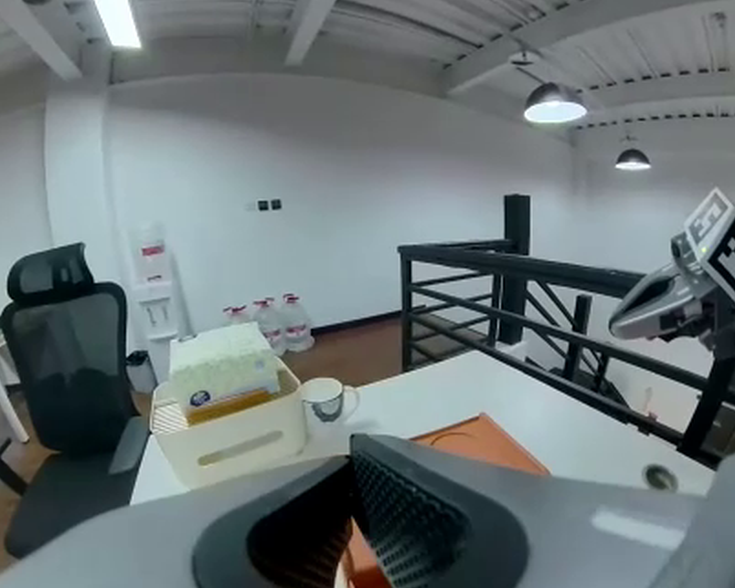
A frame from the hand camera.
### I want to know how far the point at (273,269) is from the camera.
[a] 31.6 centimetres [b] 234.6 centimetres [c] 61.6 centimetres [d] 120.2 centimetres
b

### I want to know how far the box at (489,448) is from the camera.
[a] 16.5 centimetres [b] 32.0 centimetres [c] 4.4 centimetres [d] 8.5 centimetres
b

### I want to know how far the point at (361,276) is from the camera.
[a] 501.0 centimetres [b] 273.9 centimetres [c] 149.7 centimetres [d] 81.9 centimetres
b

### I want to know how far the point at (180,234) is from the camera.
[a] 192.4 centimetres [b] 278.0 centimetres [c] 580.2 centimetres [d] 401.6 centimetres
a

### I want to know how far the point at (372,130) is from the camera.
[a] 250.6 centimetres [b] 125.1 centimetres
a

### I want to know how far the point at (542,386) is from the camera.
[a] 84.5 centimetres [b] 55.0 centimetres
b

